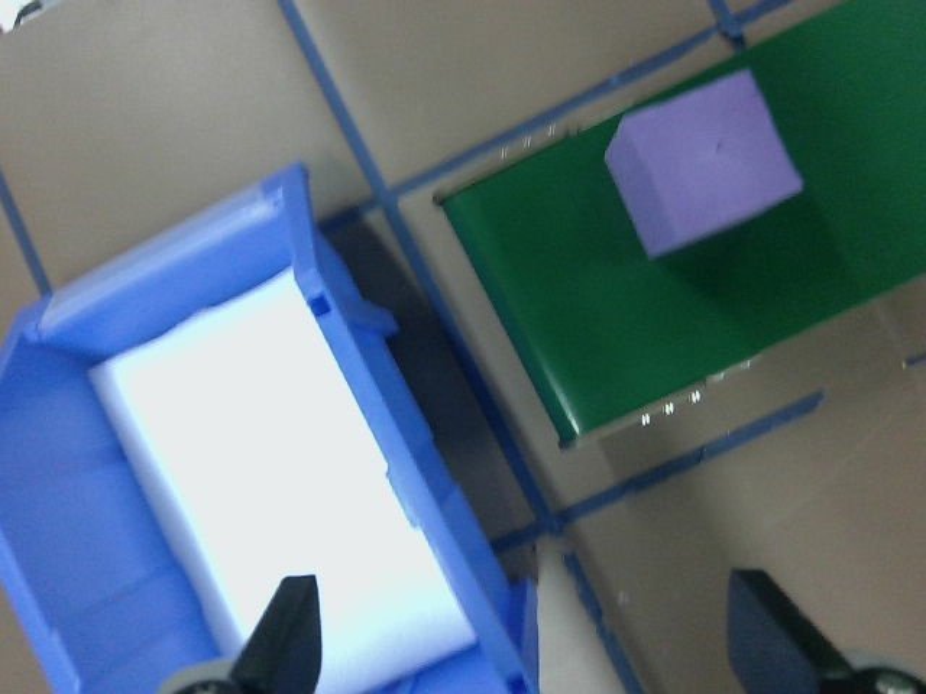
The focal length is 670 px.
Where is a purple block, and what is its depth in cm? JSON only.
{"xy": [699, 162], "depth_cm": 31.1}
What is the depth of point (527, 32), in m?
0.429
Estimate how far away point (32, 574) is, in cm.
31.3
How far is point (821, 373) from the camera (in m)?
0.401
